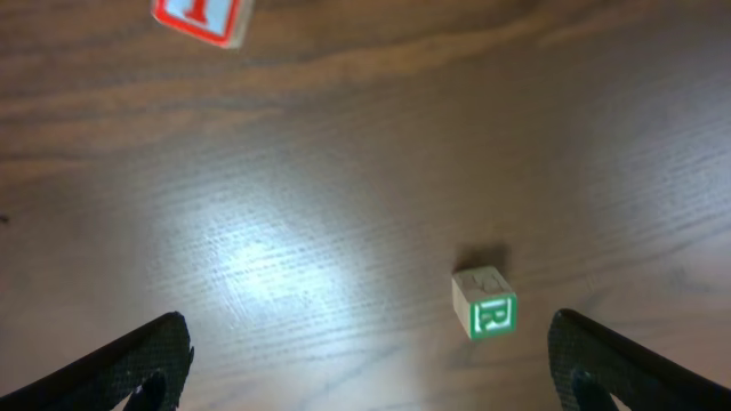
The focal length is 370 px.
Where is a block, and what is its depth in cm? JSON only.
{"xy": [483, 296], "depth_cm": 22.5}
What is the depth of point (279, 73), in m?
0.19
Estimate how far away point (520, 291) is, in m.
0.26
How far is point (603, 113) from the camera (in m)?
0.22
